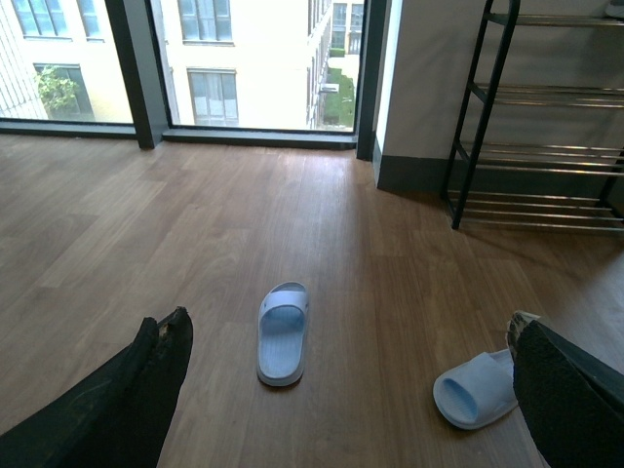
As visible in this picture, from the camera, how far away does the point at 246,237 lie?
1.013 meters

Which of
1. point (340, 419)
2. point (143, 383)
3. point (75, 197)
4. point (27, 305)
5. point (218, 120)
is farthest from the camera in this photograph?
point (218, 120)

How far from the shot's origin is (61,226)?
41.77 inches

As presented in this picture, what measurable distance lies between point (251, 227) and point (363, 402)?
581mm

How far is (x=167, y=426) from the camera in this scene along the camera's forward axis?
87 millimetres

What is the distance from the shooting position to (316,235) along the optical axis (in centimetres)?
102.3

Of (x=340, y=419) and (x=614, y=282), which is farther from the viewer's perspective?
(x=614, y=282)

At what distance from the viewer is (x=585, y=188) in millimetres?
1183

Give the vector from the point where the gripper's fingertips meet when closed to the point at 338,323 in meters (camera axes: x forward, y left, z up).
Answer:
(0.654, -0.044, -0.141)

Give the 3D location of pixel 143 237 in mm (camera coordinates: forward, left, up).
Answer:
(1017, 439, 6)

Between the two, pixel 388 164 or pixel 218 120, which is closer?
pixel 388 164

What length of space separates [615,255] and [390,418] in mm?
756

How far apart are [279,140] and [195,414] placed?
3.964 ft

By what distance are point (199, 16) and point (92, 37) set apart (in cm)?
46.3

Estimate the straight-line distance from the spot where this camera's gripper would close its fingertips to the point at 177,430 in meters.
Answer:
0.584

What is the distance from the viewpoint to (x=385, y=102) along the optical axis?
1.191 m

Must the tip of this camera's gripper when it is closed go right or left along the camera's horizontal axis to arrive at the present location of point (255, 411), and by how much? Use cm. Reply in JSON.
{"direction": "left", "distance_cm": 9.5}

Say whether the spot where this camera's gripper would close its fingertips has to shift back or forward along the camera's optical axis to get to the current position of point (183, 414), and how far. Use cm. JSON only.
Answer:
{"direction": "forward", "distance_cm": 49.8}

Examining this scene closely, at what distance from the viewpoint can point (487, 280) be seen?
865mm

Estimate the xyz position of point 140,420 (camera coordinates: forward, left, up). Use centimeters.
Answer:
(7.6, 3.4, -3.6)

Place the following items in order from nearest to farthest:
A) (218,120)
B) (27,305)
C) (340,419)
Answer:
(340,419) → (27,305) → (218,120)

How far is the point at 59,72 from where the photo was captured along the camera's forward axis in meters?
1.649

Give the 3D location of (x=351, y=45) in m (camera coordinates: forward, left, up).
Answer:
(1.486, -0.154, 0.746)

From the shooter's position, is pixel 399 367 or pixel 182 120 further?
pixel 182 120

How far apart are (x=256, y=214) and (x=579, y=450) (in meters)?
1.075

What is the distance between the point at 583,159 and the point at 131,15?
1.555 metres

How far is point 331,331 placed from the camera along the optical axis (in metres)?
0.739
